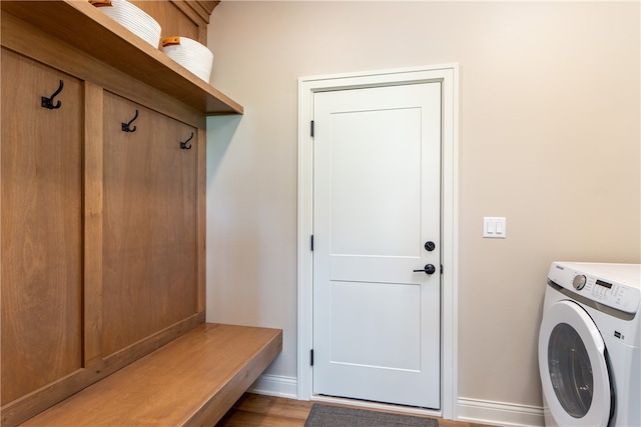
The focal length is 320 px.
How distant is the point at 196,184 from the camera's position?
213cm

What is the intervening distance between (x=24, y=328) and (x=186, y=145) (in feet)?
4.06

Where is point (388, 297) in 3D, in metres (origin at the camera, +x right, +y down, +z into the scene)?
(0.41, 0.51, 1.97)

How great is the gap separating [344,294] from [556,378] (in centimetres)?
112

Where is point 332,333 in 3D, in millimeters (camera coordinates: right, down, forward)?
(73, 764, 2055)

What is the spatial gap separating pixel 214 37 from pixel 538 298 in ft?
8.52

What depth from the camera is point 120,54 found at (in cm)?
136

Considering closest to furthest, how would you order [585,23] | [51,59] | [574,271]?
[51,59] → [574,271] → [585,23]

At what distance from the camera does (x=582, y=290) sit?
4.43ft

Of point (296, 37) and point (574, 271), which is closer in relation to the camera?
point (574, 271)

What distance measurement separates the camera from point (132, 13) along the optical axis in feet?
4.28

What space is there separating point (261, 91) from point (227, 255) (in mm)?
1118

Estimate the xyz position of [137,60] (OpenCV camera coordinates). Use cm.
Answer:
(-80, -67, 141)

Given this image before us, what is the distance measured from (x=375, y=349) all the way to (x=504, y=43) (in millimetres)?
1937

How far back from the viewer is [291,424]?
6.00 ft

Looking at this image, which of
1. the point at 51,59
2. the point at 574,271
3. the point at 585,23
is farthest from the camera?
the point at 585,23

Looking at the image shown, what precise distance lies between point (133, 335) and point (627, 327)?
206 cm

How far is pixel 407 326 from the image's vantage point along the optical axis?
1.95 m

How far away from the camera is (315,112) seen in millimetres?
2070

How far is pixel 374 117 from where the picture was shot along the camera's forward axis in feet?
6.49

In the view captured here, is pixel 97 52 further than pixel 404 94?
No

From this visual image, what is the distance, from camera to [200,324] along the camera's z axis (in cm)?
217

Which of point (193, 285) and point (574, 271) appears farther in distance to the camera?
point (193, 285)
